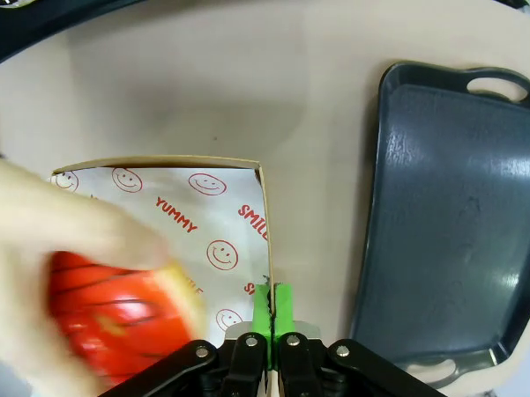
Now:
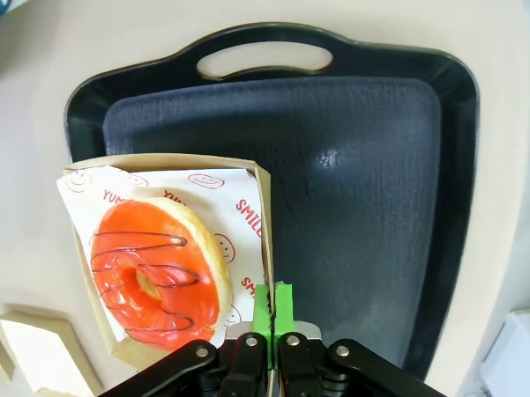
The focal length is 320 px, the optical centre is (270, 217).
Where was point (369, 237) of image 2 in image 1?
[522, 206]
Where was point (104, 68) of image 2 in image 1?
[400, 57]
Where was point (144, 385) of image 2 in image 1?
on the gripper
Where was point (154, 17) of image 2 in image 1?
[440, 36]
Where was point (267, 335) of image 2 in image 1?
on the gripper
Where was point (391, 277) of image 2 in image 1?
[526, 235]
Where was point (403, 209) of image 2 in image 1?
out of view
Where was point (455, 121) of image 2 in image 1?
out of view
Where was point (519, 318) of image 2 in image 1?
hidden
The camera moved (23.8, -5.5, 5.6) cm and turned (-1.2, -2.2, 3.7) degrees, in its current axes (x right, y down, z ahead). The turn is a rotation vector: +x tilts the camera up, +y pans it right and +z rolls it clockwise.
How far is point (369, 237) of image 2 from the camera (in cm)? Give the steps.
Same point in image 1: (522, 206)
Lens distortion: too large to triangulate
Depth by eye ≈ 23.4 cm
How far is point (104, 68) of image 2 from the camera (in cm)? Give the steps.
Same point in image 1: (400, 57)
Lens distortion: too large to triangulate
Depth by eye ≈ 19.0 cm
